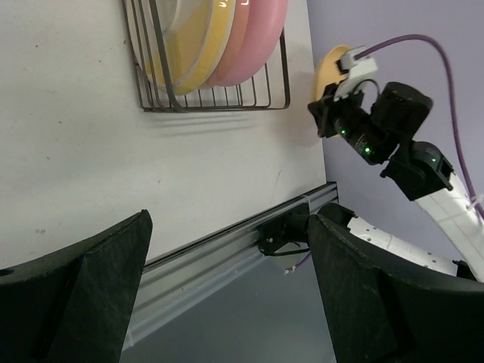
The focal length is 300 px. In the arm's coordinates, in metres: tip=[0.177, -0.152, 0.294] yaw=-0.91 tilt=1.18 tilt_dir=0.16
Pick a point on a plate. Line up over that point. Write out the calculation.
Plate: at (195, 26)
Where the gripper would land: (49, 207)
Error right in the picture: about 0.065 m
Error up in the picture: about 0.177 m
Picture right, in the arm's axes = (cos(yaw), sin(yaw)) = (cos(-0.91), sin(-0.91)) = (0.614, -0.790)
Picture up, in the arm's axes = (-sin(yaw), cos(yaw)) = (0.790, 0.614)
Move = error right * picture right + error up * picture up = 0.065 * (0.614, -0.790) + 0.177 * (0.790, 0.614) = (0.180, 0.057) m
New position = tip + move = (0.177, -0.152) + (0.180, 0.057) = (0.357, -0.095) m
Distance to move = sqrt(0.180^2 + 0.057^2) = 0.189 m
Lined up already (within 0.02 m)? 0.189 >= 0.02, so no
